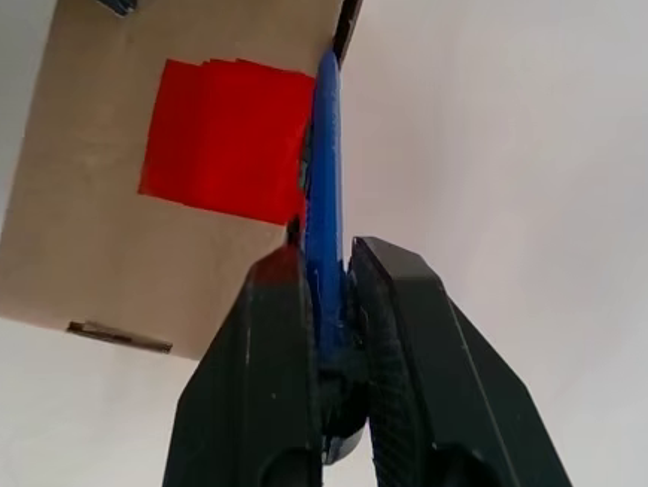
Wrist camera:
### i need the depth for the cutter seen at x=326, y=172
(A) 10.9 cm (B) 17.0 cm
A

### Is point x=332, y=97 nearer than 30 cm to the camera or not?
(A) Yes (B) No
A

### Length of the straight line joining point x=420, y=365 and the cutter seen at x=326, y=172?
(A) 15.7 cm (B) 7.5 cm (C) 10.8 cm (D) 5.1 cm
D

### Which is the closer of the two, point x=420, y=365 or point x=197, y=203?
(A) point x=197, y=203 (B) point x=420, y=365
B

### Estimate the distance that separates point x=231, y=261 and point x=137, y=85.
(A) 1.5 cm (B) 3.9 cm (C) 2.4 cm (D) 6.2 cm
D

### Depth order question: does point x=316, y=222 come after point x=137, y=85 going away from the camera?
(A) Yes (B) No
B

